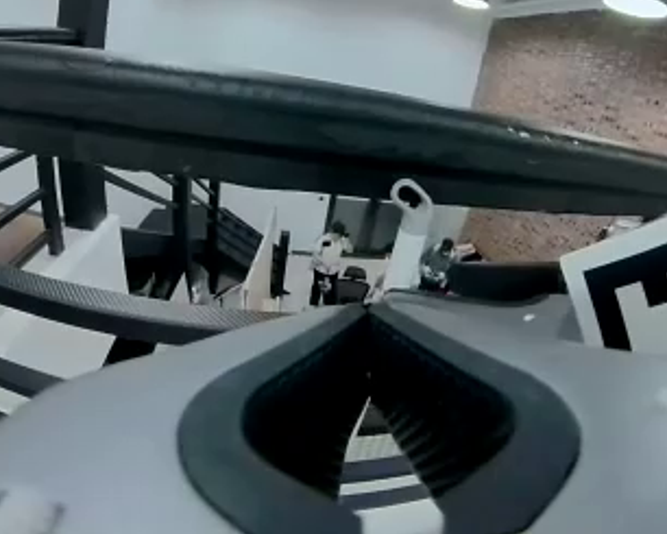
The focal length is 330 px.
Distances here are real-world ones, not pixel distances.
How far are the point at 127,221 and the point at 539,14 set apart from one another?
708.3 cm

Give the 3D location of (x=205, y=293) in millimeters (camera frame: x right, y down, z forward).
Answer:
(-1679, 400, 4430)

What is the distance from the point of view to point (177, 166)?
0.211 metres

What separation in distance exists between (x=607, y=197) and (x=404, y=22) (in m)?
5.618

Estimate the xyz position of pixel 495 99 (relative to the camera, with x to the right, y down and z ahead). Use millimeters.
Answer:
(2860, -2765, 4755)

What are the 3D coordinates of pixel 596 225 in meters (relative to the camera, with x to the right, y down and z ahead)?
(3.018, -0.271, 3.188)

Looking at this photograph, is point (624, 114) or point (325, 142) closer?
point (325, 142)

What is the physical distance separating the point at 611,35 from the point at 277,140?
4.720 metres

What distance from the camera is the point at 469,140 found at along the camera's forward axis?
0.212 meters

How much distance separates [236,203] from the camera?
552.9cm

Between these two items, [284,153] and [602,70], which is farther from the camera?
[602,70]

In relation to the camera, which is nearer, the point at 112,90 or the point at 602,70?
the point at 112,90

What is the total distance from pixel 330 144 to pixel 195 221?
186.41 inches

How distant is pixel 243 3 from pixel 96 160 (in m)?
5.371

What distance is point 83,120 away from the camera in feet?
0.595

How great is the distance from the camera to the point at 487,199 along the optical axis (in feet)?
0.840

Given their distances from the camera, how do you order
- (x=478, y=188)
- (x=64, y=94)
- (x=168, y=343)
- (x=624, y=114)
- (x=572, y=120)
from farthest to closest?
(x=572, y=120) > (x=624, y=114) > (x=168, y=343) > (x=478, y=188) > (x=64, y=94)

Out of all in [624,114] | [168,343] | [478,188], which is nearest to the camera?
[478,188]

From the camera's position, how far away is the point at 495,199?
0.257 metres

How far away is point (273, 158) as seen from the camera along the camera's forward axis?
211 mm

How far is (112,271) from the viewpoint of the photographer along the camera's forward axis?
1.571 m

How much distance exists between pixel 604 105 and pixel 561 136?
14.022ft

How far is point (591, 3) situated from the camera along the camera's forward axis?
2.483 meters
